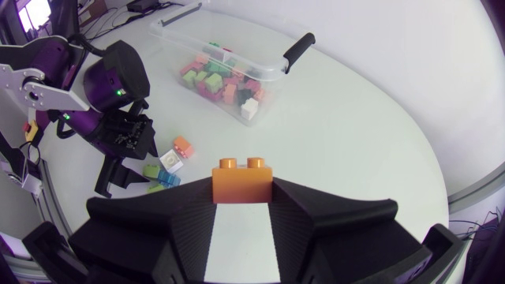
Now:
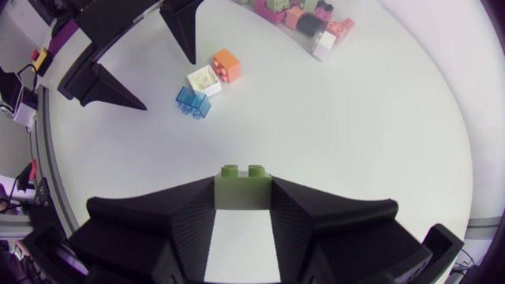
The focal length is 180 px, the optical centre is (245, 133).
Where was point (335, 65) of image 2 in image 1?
[263, 125]
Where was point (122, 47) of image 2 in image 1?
hidden
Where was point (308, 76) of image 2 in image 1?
[241, 142]
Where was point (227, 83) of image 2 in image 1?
[186, 158]
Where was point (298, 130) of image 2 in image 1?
hidden
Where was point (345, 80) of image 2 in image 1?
[271, 136]
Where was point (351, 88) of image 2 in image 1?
[277, 141]
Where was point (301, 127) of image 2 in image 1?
hidden
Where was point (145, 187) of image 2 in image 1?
hidden
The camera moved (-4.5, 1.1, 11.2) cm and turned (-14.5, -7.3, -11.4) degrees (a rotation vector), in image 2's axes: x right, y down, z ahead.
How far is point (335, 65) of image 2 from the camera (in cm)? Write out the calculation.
Same point in image 1: (263, 125)
Lens distortion: too large to triangulate
Depth by eye ~ 23.8 cm
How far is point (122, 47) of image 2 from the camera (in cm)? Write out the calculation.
Same point in image 1: hidden, so can't triangulate
Depth by eye ~ 25.3 cm
